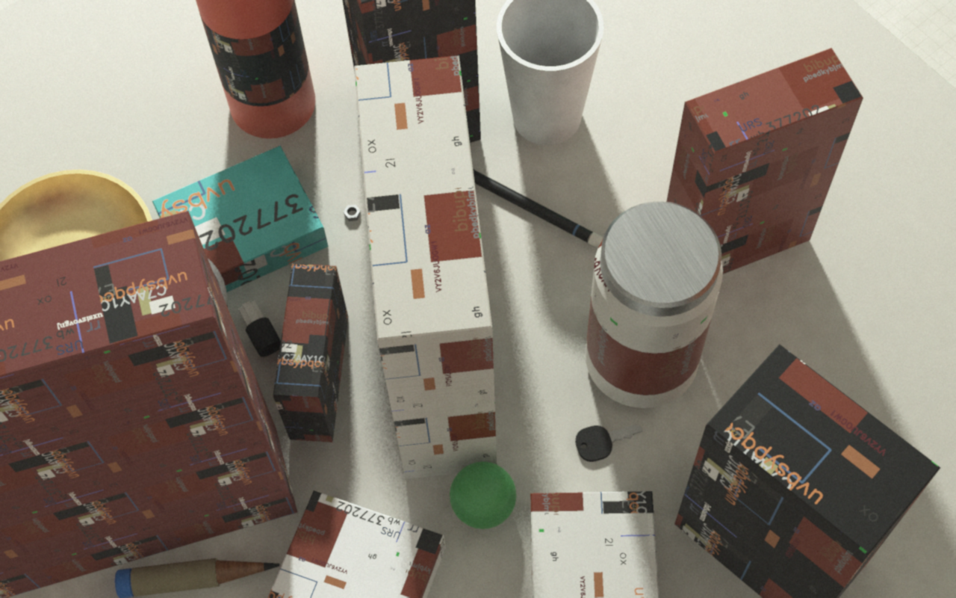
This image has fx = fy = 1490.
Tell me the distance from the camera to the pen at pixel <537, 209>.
0.985 m
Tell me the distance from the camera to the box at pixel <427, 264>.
0.743 m
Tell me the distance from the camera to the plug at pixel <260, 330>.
0.943 m
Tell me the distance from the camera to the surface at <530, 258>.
0.978 m
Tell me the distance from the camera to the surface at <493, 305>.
0.963 m
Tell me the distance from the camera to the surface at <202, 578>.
0.872 m
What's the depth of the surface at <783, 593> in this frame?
0.841 m
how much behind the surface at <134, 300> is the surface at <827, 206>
0.330 m
